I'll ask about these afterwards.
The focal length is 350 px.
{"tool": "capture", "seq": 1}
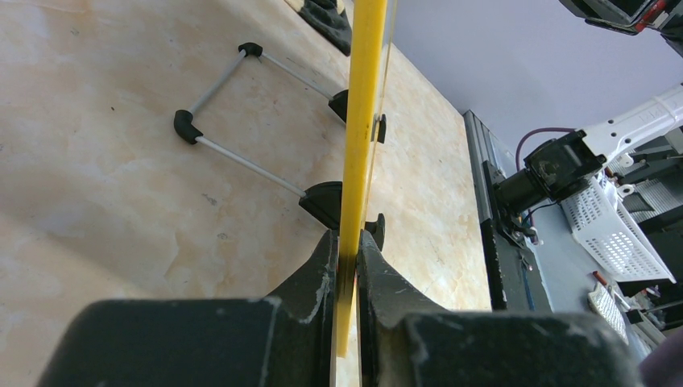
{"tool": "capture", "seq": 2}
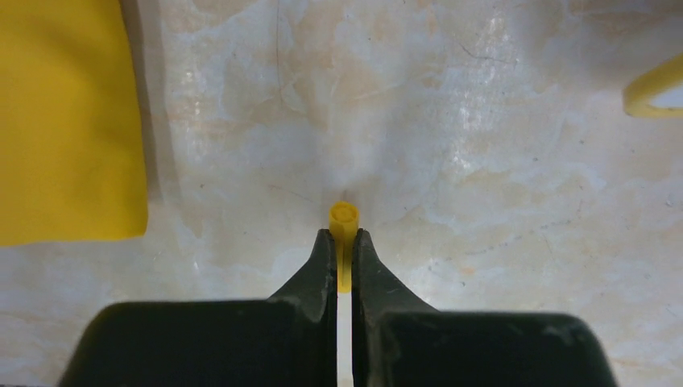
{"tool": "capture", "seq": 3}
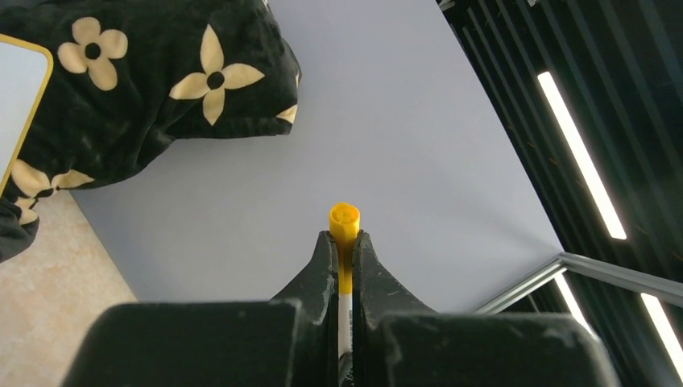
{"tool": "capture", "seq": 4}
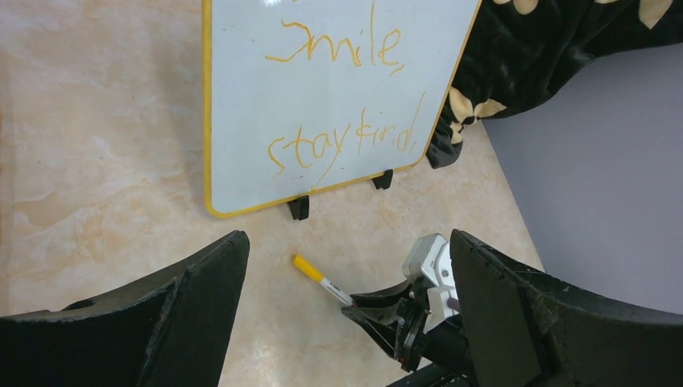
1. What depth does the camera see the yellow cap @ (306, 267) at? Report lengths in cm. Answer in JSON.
{"value_cm": 39.7}
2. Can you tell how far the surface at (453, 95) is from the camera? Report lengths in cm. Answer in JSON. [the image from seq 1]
{"value_cm": 82.8}
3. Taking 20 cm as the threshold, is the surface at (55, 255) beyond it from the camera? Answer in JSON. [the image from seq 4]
{"value": true}
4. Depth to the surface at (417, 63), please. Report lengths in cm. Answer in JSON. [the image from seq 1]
{"value_cm": 79.2}
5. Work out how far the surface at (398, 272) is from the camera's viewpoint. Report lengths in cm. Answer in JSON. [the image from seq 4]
{"value_cm": 49.1}
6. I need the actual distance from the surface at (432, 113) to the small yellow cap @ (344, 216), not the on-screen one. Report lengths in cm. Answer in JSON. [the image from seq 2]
{"value_cm": 5.3}
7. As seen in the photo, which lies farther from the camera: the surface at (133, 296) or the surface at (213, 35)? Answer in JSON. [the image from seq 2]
{"value": "surface at (133, 296)"}
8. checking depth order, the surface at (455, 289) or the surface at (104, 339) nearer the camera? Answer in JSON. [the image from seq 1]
{"value": "surface at (104, 339)"}
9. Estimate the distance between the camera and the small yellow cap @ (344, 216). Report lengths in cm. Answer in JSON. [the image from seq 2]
{"value_cm": 14.0}
